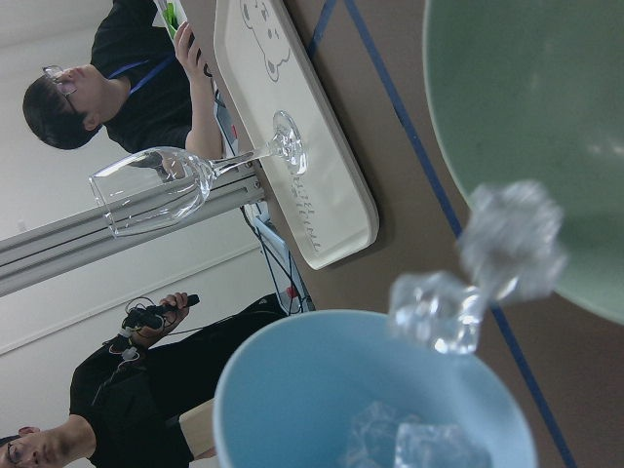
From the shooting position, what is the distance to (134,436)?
1.095 meters

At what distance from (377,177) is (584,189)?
19.0cm

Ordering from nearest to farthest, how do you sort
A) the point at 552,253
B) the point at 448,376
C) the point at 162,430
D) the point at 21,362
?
the point at 552,253 → the point at 448,376 → the point at 162,430 → the point at 21,362

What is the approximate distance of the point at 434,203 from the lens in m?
0.292

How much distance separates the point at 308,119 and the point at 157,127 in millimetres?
1060

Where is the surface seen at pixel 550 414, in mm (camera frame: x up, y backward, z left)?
(-105, -267, -140)

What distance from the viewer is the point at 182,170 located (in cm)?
42.3

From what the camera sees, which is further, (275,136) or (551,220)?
(275,136)

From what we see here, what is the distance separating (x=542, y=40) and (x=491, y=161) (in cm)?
4.8

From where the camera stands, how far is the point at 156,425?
1114 millimetres

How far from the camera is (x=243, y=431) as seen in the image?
16.6 cm

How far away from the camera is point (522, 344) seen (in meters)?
0.266

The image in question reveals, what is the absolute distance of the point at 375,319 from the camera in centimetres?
18.9

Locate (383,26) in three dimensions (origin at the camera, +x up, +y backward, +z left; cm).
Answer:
(12.5, -26.9, -4.2)

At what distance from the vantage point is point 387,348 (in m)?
0.190

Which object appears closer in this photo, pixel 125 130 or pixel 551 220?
pixel 551 220

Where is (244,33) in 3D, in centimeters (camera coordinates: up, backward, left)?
(21.8, -48.6, 7.3)

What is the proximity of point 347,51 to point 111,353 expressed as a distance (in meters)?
1.095

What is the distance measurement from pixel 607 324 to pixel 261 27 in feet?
1.245

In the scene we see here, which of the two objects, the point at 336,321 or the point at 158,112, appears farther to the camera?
the point at 158,112

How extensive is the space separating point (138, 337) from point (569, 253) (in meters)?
1.242

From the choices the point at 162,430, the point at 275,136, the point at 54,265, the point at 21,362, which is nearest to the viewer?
the point at 275,136

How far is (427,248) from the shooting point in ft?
1.048
